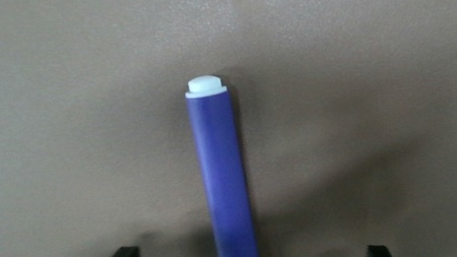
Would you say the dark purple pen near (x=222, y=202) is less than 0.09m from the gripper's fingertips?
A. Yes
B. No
A.
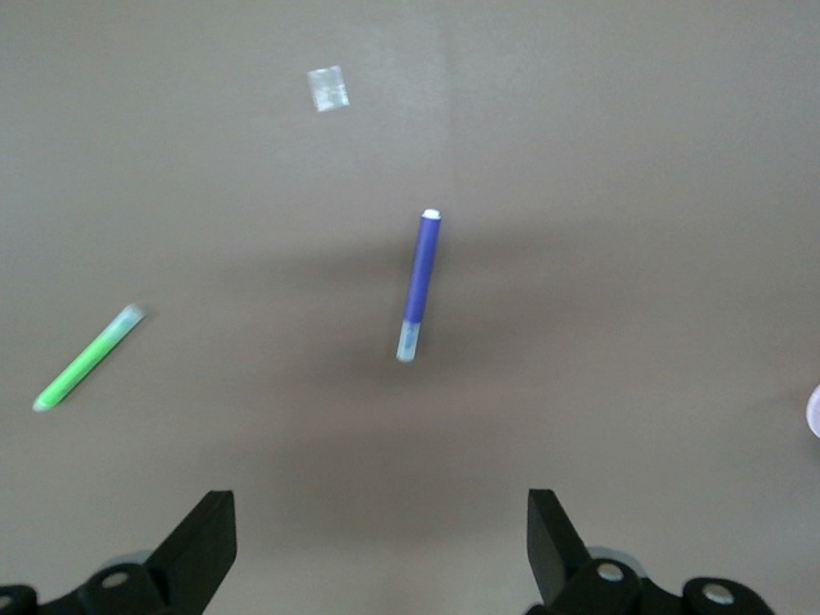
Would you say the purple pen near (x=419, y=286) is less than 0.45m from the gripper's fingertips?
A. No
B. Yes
B.
